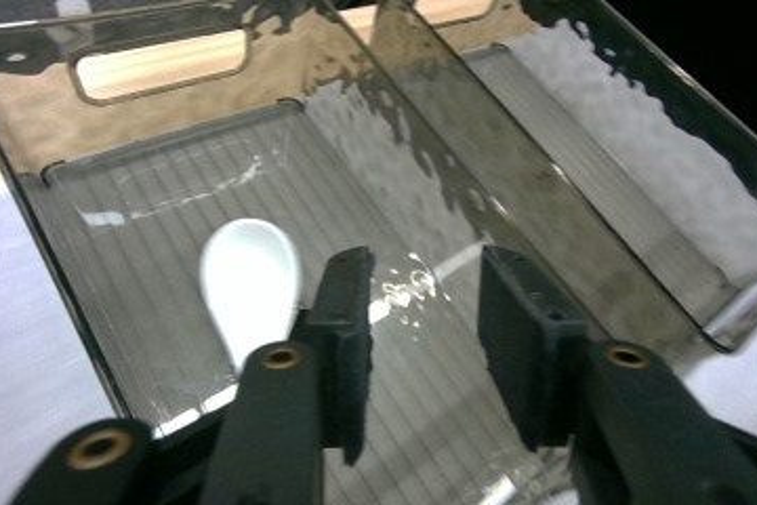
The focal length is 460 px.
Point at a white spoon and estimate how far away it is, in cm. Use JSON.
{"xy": [251, 272], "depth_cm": 20.8}
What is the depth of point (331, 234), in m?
0.251
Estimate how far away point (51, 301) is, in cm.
19.9
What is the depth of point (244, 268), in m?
0.207
